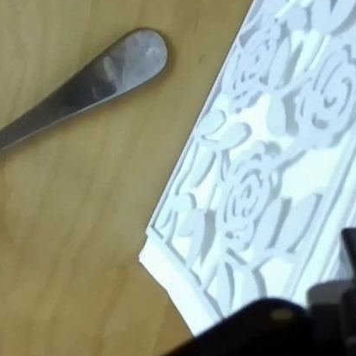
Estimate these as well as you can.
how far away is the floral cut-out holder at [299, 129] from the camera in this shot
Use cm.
23.4 cm
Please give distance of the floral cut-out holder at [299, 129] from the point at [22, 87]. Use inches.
5.8 in
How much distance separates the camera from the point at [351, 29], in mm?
219 mm
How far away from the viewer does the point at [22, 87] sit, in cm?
31.7 cm
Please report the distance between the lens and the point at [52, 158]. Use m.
0.329 m
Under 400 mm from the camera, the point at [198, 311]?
Yes
